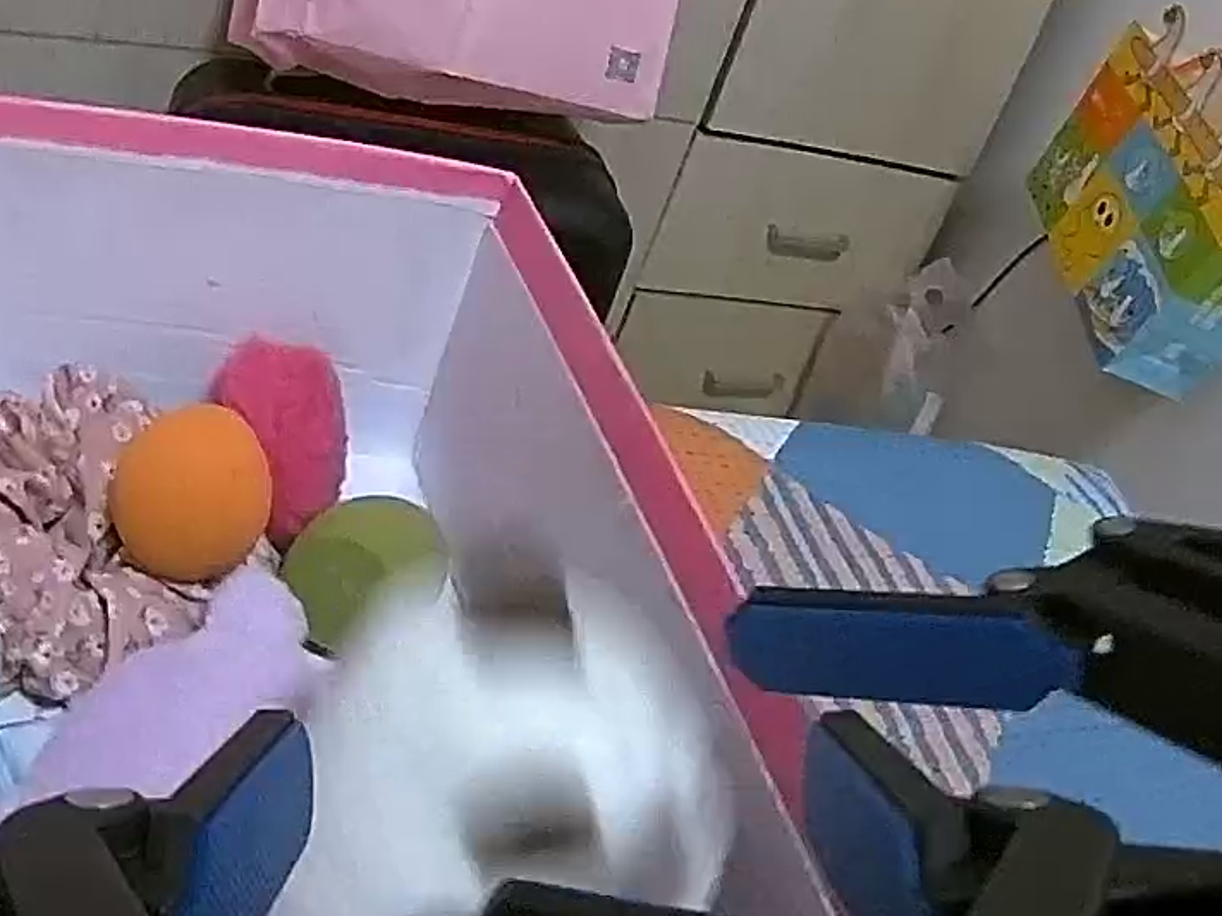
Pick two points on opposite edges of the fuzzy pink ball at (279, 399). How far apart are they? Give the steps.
Real size ≈ 5.2 cm
Opposite edges: (252, 336), (326, 508)
Size in pixels = √((326 - 252)² + (508 - 336)²) = 187 px
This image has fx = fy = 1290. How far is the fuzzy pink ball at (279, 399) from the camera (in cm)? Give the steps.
Distance from the camera = focal length × real size / size in pixels = 1290 × 5.2 / 187 = 35.9 cm
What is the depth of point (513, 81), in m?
0.910
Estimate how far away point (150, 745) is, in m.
0.235
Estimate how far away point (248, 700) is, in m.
0.247
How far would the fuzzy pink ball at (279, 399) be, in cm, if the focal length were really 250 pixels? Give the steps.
Distance from the camera = focal length × real size / size in pixels = 250 × 5.2 / 187 = 7.0 cm
